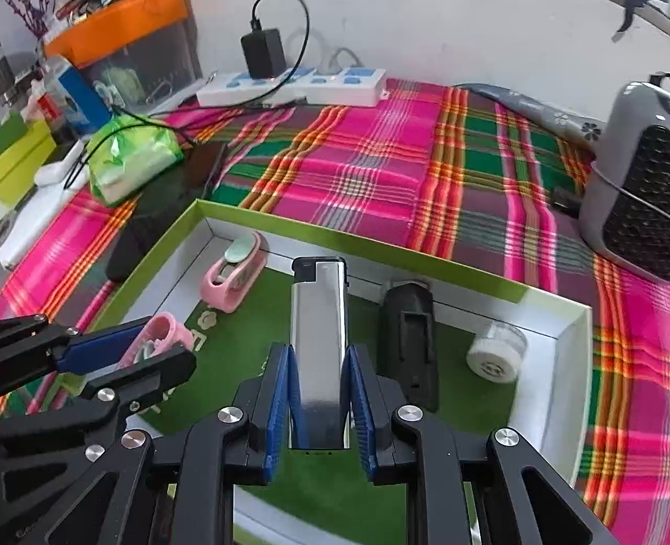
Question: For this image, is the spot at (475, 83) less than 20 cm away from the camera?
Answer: no

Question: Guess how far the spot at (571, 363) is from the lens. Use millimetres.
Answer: Somewhere near 123 mm.

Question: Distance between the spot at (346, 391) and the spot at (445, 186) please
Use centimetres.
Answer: I'd say 17.9 cm.

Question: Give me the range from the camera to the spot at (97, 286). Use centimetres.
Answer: 20.4 cm, roughly.

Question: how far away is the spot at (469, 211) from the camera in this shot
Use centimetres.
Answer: I'd say 20.8 cm.

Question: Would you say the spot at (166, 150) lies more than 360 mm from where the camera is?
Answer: no

